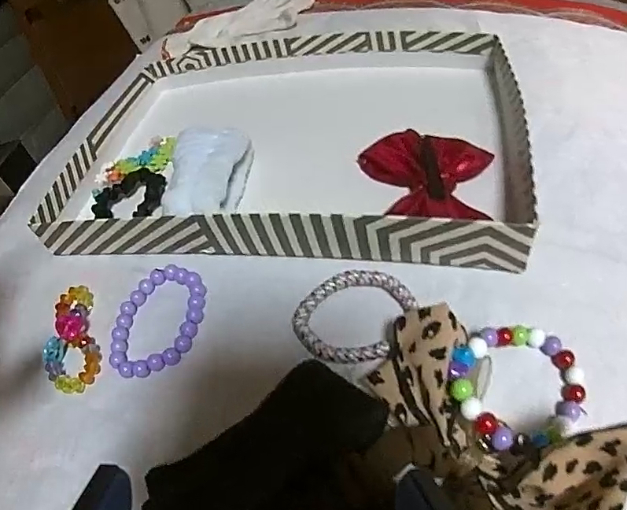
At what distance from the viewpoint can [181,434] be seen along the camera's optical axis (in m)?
0.22

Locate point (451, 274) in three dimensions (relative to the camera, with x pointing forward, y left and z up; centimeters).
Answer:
(25.2, -7.4, -0.8)

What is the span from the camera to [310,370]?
20.2 cm

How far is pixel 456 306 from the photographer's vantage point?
0.24m

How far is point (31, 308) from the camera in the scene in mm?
301

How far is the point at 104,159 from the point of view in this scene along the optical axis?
38.7cm

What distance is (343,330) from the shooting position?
0.789ft

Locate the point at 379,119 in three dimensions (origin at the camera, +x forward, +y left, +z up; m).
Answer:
(0.353, -0.051, 0.103)

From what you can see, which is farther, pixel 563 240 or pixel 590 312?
pixel 563 240

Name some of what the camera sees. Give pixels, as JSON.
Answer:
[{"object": "black band", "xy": [261, 472]}]

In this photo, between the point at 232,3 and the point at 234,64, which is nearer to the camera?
the point at 234,64

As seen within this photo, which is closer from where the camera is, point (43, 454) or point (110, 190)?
point (43, 454)

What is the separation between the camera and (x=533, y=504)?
0.15 metres

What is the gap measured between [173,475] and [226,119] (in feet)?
0.98

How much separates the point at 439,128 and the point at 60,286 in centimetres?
29.2

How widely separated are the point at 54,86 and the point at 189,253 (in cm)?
108.1

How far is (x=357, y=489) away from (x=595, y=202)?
0.23 m

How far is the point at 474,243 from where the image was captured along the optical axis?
0.23 m
